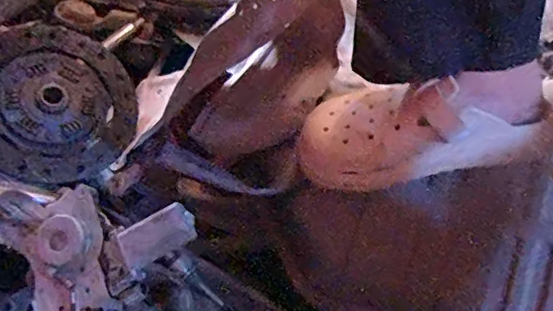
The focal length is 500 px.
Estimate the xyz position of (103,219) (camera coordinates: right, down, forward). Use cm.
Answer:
(-16.6, 6.1, 48.0)

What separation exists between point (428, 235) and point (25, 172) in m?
0.425

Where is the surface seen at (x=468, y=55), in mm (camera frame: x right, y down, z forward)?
(168, -87, 437)

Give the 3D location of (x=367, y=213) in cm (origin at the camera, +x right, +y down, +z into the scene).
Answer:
(9.6, 6.0, 51.8)

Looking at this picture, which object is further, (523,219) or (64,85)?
(64,85)

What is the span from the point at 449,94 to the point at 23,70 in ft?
1.482

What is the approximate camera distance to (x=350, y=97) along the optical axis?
1.648 feet

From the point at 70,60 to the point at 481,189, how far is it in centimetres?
47.6

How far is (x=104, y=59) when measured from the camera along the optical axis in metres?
0.613

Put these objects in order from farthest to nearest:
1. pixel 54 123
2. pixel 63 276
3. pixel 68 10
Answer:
1. pixel 68 10
2. pixel 54 123
3. pixel 63 276

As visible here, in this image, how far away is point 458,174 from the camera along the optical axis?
49.5 centimetres

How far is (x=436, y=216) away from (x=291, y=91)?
0.699ft

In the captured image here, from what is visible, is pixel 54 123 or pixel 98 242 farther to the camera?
pixel 54 123

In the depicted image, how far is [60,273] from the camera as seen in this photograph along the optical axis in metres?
0.451

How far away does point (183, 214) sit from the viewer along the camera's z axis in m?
0.466

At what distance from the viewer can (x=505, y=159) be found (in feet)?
1.583

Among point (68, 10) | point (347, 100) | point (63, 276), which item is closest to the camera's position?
point (63, 276)

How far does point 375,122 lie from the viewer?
1.556 ft

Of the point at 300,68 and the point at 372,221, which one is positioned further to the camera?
the point at 300,68

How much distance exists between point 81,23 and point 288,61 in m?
0.319

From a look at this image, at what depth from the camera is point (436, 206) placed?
0.500 meters

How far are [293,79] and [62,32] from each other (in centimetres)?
28.1

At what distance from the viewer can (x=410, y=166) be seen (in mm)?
472
